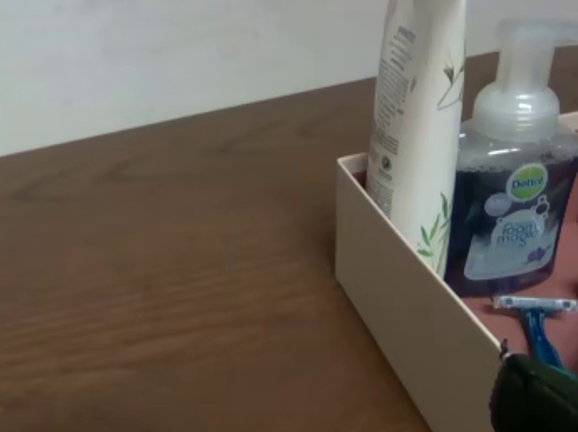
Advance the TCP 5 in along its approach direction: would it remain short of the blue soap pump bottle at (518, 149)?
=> Yep.
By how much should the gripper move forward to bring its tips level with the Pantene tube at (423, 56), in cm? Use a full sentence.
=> The axial distance from the jaws to the Pantene tube at (423, 56) is 17.4 cm.
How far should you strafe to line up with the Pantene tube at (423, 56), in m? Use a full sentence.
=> The lateral shift required before the jaws line up with the Pantene tube at (423, 56) is 0.089 m to the right.
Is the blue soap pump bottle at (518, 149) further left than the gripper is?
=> Nope.
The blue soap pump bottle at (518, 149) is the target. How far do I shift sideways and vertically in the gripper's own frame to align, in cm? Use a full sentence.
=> Move the gripper 15.7 cm to the right and 3.4 cm down.
